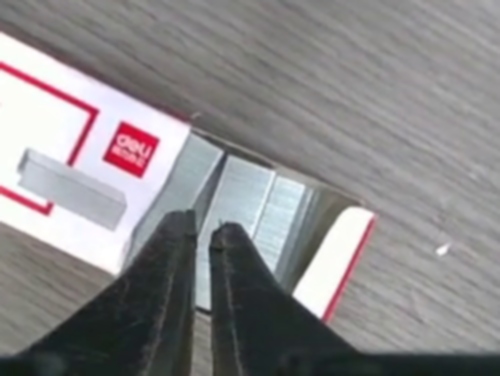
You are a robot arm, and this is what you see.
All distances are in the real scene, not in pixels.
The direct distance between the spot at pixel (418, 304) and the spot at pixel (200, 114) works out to 0.072 metres.
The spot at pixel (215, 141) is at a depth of 0.183 metres.
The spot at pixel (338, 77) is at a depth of 0.188 metres.
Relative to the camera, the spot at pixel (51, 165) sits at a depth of 0.170 metres.
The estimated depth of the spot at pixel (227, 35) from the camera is 0.184 metres.
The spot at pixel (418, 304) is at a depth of 0.194 metres.
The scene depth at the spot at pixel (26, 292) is 0.183 metres.
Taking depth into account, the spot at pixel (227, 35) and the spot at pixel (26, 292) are 0.079 metres apart.
